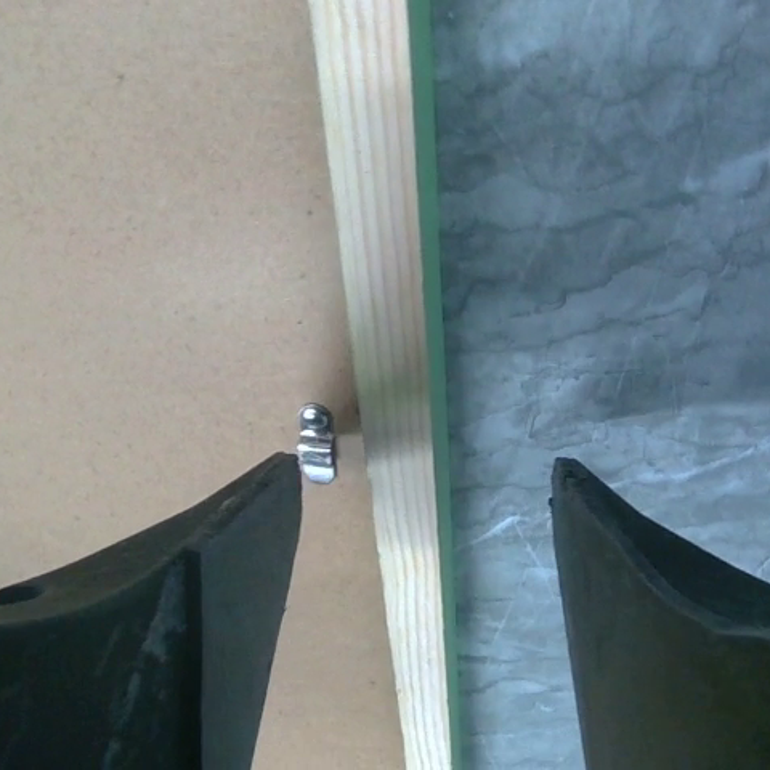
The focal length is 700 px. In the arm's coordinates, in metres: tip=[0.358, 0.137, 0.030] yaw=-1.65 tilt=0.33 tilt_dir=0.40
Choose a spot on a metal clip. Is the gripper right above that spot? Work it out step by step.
Metal clip: pixel (316, 421)
Going straight down, the gripper lands at: (434, 432)
Gap right in the picture: about -0.030 m
Gap up in the picture: about -0.002 m
Picture right, in the arm's axes = (cos(yaw), sin(yaw)) = (cos(-1.65), sin(-1.65)) = (-0.079, -0.997)
Picture up, in the arm's axes = (-sin(yaw), cos(yaw)) = (0.997, -0.079)
Move = gap right * picture right + gap up * picture up = -0.030 * (-0.079, -0.997) + (-0.002) * (0.997, -0.079) = (0.000, 0.030) m
Target = tip + move = (0.358, 0.137) + (0.000, 0.030) = (0.358, 0.167) m
Length of the move = sqrt(0.000^2 + 0.030^2) = 0.030 m
Lined up (within 0.02 m)? 0.030 >= 0.02, so no
